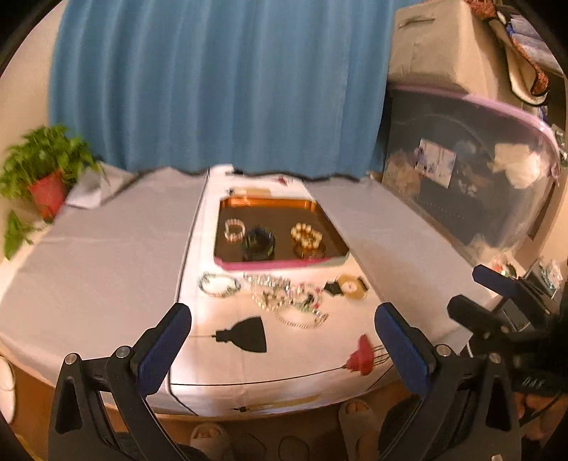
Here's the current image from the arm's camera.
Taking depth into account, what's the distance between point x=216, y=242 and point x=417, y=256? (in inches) 17.3 inches.
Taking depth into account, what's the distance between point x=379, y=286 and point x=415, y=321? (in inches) 3.6 inches.
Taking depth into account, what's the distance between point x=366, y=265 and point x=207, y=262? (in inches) 11.6 inches.
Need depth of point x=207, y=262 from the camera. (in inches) 14.2 inches.
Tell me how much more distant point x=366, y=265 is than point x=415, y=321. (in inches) 4.2 inches.
